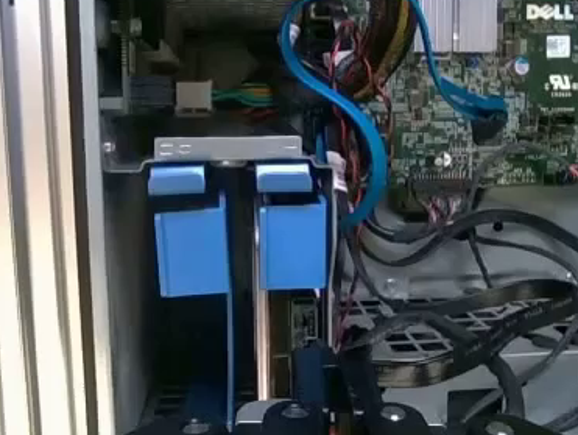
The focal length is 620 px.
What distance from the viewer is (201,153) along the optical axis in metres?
0.184

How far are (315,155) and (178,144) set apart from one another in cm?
11.0

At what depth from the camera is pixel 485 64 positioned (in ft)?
1.065

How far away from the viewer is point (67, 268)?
337 millimetres

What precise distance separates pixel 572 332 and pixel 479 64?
0.143 m

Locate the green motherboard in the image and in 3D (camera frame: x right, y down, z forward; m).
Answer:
(560,36), at (0.145, -0.097, 0.326)

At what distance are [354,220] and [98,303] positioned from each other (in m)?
0.105

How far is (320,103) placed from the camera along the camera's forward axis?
10.38 inches

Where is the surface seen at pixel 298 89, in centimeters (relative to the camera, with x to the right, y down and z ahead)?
(0.4, -5.5, 26.3)

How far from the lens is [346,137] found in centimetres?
26.3

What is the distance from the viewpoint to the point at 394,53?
0.261 meters

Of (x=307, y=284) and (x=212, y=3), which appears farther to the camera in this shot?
(x=212, y=3)

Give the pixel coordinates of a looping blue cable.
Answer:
[370, 136]

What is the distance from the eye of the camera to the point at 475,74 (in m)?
0.325

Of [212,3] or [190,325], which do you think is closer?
[212,3]

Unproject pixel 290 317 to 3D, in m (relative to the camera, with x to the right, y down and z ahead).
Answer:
(0.000, 0.032, 0.199)

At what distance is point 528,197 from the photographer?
35.0cm

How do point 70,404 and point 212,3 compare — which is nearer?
point 212,3

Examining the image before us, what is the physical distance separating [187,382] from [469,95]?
202 mm
